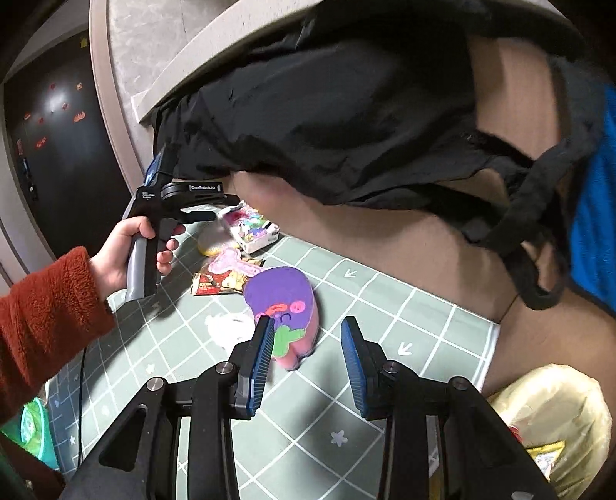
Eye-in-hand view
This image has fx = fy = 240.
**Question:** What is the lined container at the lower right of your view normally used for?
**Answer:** Holding rubbish

**Question:** Check which of the point @ (228, 327) and the red wrapper @ (215, 284) is farther from the camera. Reply in plain English.
**Answer:** I think the red wrapper.

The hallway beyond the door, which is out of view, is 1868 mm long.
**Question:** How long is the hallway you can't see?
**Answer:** 1868 mm

**Question:** Is the mat @ (384, 308) more remote from the camera than the black bag @ (347, 115)? Write 1 for yes and 0 for no.
**Answer:** 1

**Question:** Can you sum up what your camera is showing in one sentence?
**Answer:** A person in a fuzzy rust-coloured sleeve holds a handheld device over a green checked surface with colourful packets and a purple item with a face, in front of my gripper.

**Question:** Taking depth into account, what's the distance between the point @ (228, 327) and the mat @ (384, 308) in centimetres? Reply in plain English.
**Answer:** Just about 16.9 cm.

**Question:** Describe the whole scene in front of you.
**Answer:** My two dark gripper jaws reach over a pale green surface patterned with white lines, where a purple item with a cartoon face lies near some colourful packets. On the left, a hand grips a dark handheld device, with a dark door behind it. Black fabric with straps hangs above the surface, and a lined bin sits at the lower right.

**Question:** Depth estimate for the surface at (304, 299), please. Report lengths in centimetres. Reply in plain English.
**Answer:** Roughly 21.7 cm from the viewpoint.

